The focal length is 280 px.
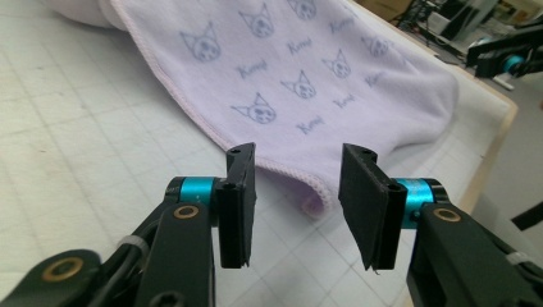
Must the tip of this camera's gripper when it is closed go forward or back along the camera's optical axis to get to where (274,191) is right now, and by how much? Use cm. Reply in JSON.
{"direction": "forward", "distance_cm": 3.8}

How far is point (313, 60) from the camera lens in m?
0.25

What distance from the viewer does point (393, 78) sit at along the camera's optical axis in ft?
0.87

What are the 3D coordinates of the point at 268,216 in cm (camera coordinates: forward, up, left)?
(14.0, -3.2, 0.2)

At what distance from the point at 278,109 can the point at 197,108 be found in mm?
59

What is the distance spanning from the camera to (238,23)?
217mm

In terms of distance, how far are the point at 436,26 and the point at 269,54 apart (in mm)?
3228

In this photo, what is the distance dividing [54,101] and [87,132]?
0.03 metres

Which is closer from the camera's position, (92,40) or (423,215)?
(423,215)

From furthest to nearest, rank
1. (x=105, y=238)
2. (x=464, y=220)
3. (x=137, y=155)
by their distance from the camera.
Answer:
(x=137, y=155)
(x=105, y=238)
(x=464, y=220)

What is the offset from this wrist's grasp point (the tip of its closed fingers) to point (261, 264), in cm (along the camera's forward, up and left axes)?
(0.9, -4.2, 1.4)

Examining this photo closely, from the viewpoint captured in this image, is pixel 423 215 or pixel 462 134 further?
pixel 462 134

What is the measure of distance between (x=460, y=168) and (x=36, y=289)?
265 mm

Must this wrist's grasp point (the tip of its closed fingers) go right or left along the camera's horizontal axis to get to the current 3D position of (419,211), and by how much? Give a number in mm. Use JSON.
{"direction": "right", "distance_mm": 28}

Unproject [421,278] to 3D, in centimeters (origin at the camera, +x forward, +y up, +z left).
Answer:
(6.9, -3.1, -3.8)

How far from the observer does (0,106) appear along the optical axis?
0.13 metres

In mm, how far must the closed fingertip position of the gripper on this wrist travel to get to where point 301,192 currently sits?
45

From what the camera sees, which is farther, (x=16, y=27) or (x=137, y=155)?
(x=16, y=27)

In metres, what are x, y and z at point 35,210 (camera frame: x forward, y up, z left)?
(0.108, -0.022, 0.093)

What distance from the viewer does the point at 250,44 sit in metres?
0.22

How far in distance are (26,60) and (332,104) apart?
0.670ft

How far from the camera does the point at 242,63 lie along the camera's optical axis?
214mm

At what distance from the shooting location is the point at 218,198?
72mm

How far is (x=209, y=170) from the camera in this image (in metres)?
0.15

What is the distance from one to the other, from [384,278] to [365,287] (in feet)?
0.04

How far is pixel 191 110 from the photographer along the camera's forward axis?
169 mm

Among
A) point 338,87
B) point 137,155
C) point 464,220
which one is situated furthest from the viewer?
point 338,87
